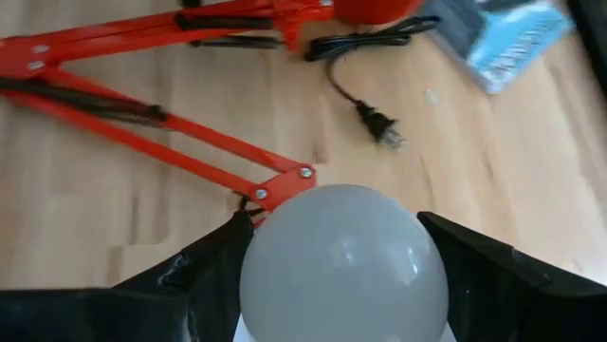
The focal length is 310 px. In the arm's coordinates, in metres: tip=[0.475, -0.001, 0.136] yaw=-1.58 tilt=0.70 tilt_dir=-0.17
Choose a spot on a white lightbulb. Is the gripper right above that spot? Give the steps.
White lightbulb: at (340, 271)
Going straight down, the gripper lands at: (338, 225)
Error right in the picture: about -0.006 m
Error up in the picture: about -0.016 m
Picture right, in the arm's axes = (cos(yaw), sin(yaw)) = (cos(-1.58), sin(-1.58)) = (-0.009, -1.000)
Picture up, in the arm's axes = (-sin(yaw), cos(yaw)) = (1.000, -0.009)
Move = error right * picture right + error up * picture up = -0.006 * (-0.009, -1.000) + (-0.016) * (1.000, -0.009) = (-0.016, 0.006) m
Target = tip + move = (0.475, -0.001) + (-0.016, 0.006) = (0.459, 0.005) m
Distance to move = sqrt((-0.016)^2 + 0.006^2) = 0.017 m
Lined up (within 0.02 m)? 0.017 < 0.02, so yes
